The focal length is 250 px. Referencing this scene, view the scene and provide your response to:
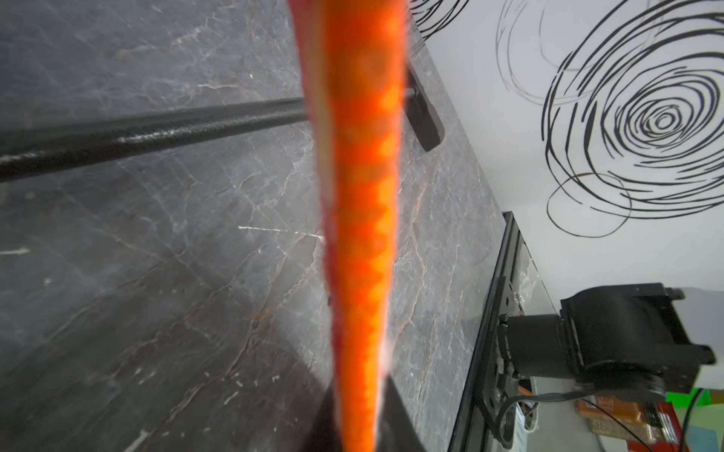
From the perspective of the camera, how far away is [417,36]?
43.0 centimetres

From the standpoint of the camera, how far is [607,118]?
0.404m

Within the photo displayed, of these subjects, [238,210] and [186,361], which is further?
[238,210]

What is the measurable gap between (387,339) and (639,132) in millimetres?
512

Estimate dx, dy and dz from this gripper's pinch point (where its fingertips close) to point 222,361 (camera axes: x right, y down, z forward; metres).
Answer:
(-0.062, 0.005, 0.018)

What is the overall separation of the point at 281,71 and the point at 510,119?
0.450 meters

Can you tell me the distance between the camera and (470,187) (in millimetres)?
405

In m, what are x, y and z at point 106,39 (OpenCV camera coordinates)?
(-0.117, -0.082, 0.116)

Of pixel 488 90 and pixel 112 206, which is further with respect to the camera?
pixel 488 90

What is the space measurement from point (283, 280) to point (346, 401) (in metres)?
0.092

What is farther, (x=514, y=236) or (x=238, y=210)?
(x=514, y=236)

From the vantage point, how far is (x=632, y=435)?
439mm

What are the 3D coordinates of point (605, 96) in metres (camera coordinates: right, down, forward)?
(0.386, -0.195, 0.395)

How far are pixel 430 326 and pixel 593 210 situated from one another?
447 millimetres

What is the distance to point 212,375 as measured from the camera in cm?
11.0

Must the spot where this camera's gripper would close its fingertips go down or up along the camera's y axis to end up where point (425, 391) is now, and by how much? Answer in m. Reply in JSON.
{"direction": "down", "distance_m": 0.072}

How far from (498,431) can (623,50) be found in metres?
0.511

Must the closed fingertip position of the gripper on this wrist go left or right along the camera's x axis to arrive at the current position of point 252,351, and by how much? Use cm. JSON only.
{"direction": "left", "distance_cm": 5.2}

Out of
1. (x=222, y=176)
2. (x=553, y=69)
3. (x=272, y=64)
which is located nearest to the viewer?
(x=222, y=176)

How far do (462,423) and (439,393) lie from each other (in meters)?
0.038

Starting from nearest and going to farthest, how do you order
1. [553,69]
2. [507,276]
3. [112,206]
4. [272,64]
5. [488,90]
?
[112,206], [272,64], [507,276], [553,69], [488,90]

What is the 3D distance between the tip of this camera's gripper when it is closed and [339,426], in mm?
35

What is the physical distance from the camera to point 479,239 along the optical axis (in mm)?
373

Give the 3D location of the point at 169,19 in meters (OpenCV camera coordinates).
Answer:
(-0.105, -0.109, 0.140)

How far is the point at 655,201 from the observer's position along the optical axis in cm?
41.4

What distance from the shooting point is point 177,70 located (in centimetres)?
13.5

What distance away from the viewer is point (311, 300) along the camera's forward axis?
15.3cm
